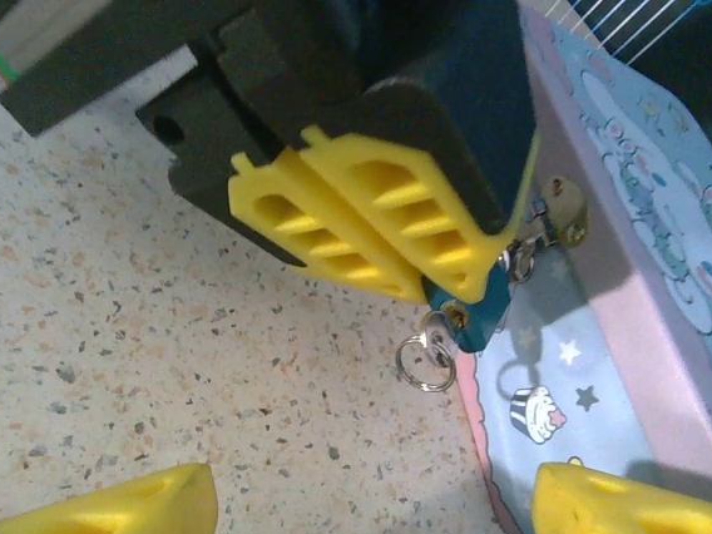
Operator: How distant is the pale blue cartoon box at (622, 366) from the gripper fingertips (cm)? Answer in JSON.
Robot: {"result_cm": 7.1}
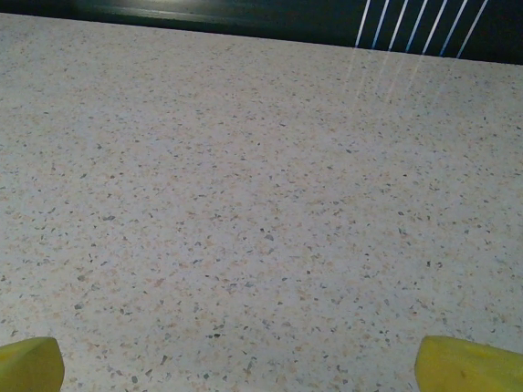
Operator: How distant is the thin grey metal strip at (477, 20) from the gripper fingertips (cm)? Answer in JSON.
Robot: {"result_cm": 44.3}
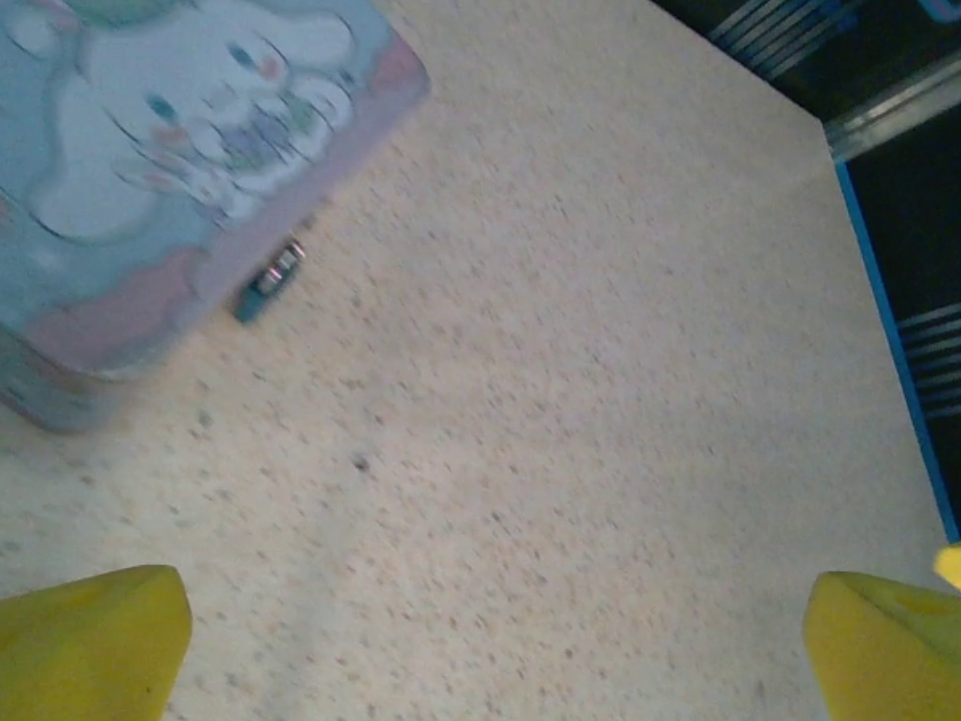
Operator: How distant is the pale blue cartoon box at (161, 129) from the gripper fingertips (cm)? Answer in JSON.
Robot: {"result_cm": 15.5}
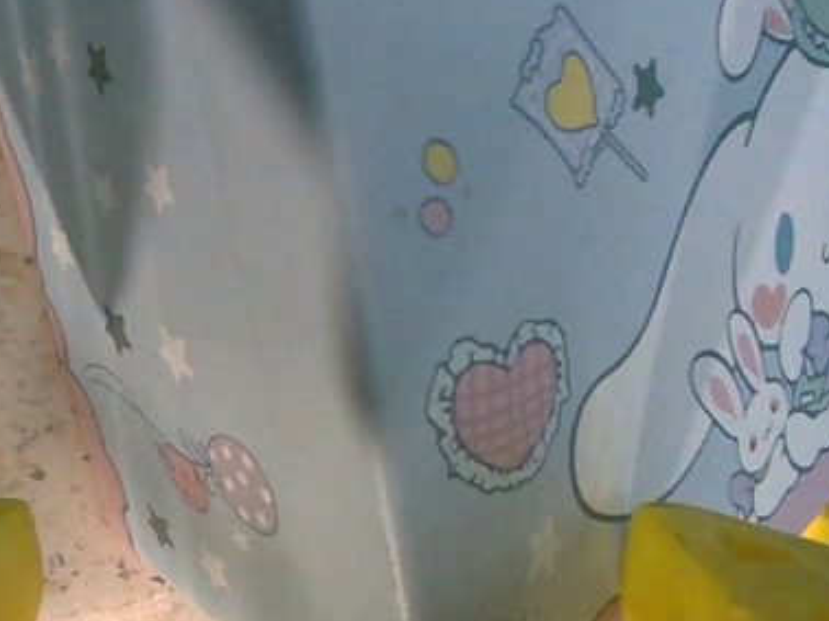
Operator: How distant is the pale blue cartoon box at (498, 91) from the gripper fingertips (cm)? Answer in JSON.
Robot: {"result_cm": 5.3}
